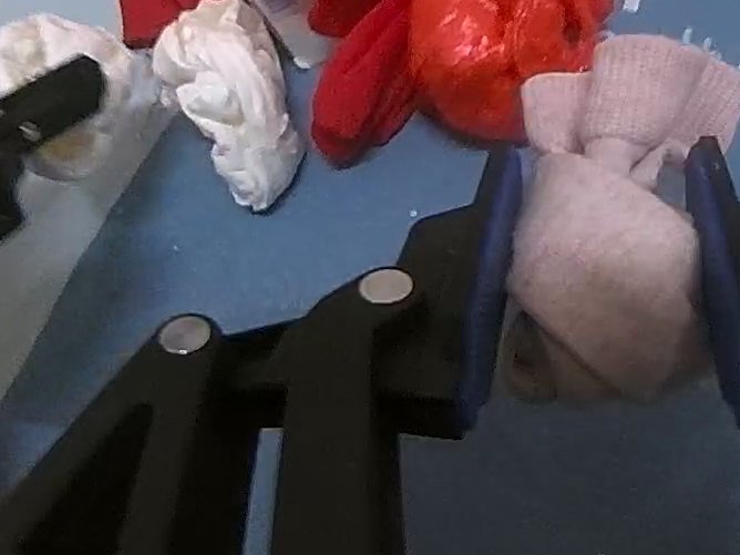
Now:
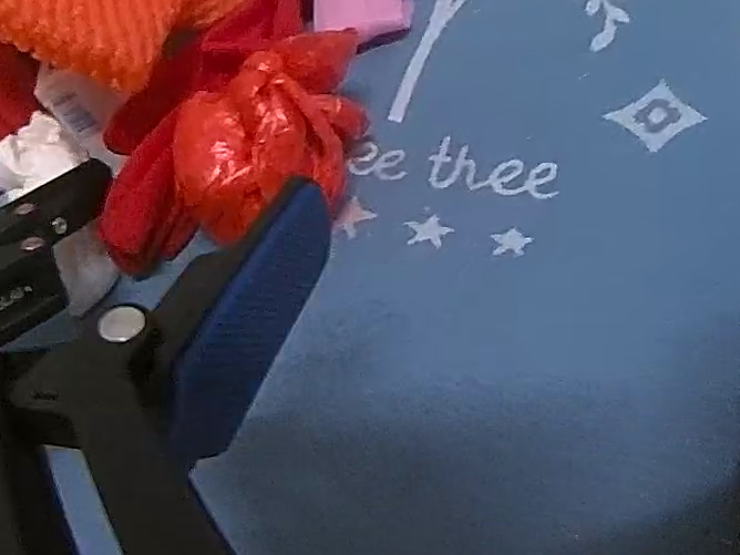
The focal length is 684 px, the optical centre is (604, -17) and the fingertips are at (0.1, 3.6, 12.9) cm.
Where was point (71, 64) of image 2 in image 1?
out of view
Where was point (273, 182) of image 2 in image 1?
[531, 60]
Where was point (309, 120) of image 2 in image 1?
out of view
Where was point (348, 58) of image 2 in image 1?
out of view
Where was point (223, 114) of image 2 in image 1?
out of view
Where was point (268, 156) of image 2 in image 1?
[528, 33]
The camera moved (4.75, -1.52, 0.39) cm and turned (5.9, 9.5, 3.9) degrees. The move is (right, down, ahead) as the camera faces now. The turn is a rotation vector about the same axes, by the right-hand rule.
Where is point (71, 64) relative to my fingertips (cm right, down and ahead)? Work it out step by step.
In image 1: out of view, so can't triangulate
Estimated depth ≈ 17.1 cm
Right of the camera ≈ -17.4 cm
Down from the camera ≈ 2.7 cm
Offset = (right, down, depth) - fingertips = (-17.4, 2.7, 17.1) - (0.1, 3.6, 12.9) = (-17.5, -0.9, 4.2) cm
Between the fingers? no
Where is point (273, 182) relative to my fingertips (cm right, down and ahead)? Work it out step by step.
In image 1: (531, 60)
Lens distortion: too large to triangulate
Estimated depth ≈ 17.6 cm
Right of the camera ≈ -9.7 cm
Down from the camera ≈ 5.8 cm
Offset = (right, down, depth) - fingertips = (-9.7, 5.8, 17.6) - (0.1, 3.6, 12.9) = (-9.8, 2.2, 4.7) cm
Between the fingers? no
